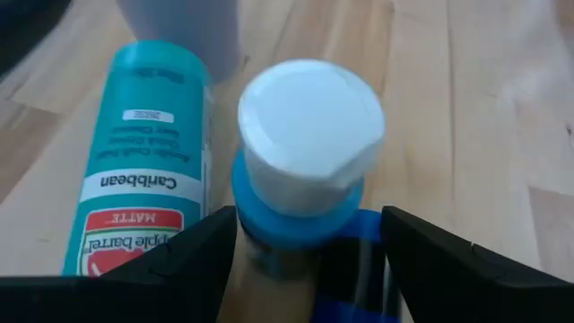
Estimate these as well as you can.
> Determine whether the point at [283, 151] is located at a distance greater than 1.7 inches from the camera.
Yes.
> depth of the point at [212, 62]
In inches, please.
Approx. 6.5 inches.
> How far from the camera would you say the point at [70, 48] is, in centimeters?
Approx. 18.7 centimeters.
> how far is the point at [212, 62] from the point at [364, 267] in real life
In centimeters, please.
Approx. 13.4 centimeters.
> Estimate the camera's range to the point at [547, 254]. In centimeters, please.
Approx. 14.5 centimeters.
